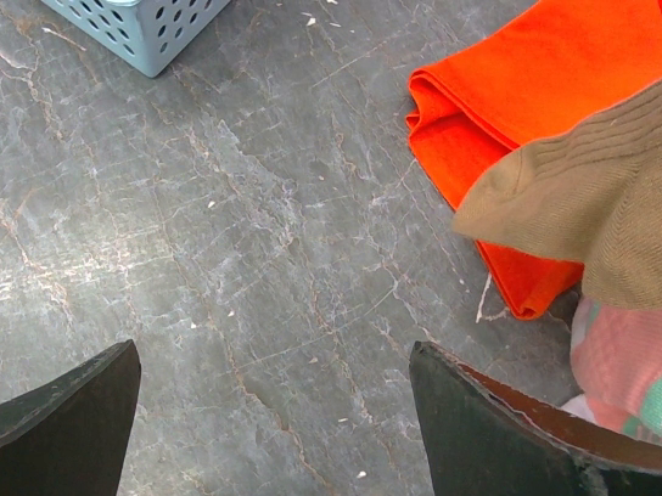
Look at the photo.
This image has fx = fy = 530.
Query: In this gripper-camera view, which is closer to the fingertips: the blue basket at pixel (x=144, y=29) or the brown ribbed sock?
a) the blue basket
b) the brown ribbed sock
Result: b
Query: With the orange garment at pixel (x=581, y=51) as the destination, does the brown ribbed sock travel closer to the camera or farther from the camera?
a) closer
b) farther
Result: b
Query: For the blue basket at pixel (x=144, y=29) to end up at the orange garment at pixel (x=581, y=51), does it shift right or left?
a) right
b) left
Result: a
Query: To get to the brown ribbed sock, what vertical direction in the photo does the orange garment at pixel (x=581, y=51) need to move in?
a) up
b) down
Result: b
